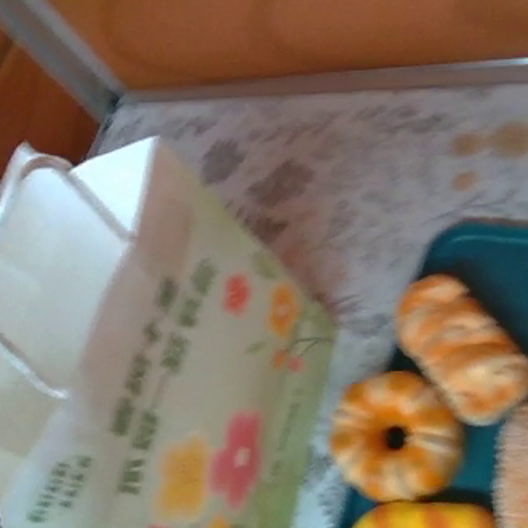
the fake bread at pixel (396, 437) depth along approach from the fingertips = 26.6 cm
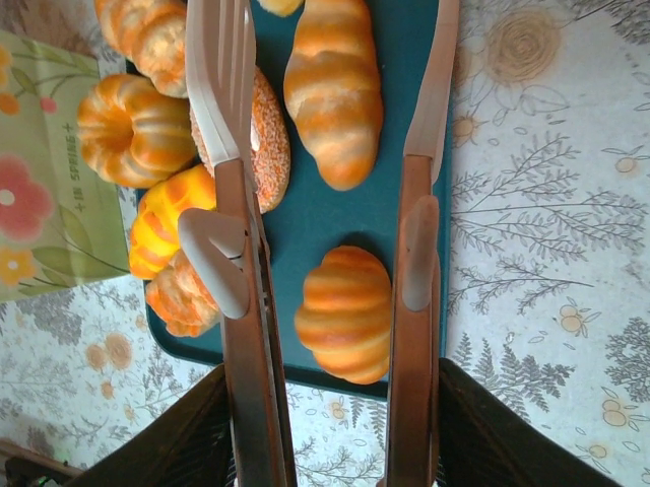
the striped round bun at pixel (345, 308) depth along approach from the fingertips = 12.7 cm
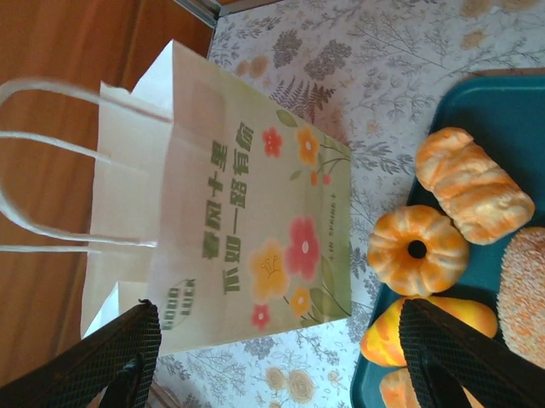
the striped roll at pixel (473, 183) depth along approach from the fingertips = 19.1 cm
